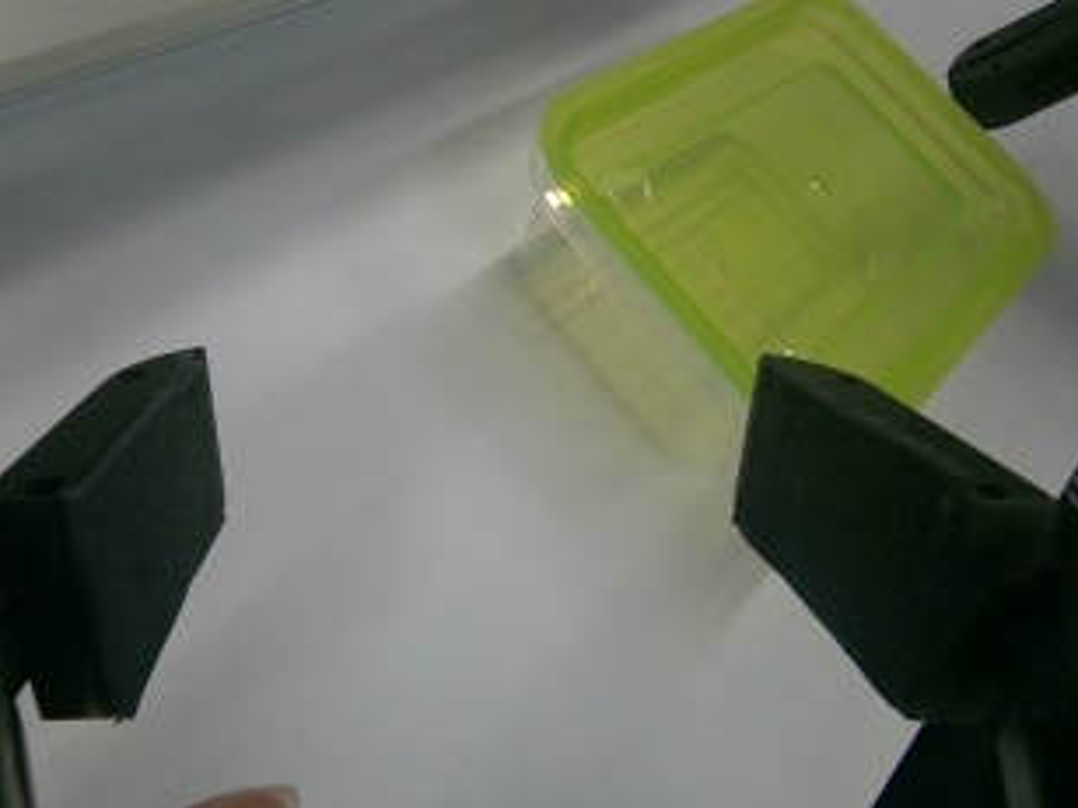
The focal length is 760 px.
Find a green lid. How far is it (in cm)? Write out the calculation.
Pixel: (824, 218)
Opposite edges: (654, 52), (956, 354)
Apparent size = √((956 - 654)² + (354 - 52)²) = 427 px
Actual size ≈ 11.2 cm
Depth = focal length · actual size / apparent size = 760 · 11.2 / 427 = 19.9 cm
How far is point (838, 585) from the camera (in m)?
0.089
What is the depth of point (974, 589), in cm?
7.4
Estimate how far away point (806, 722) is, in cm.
19.1
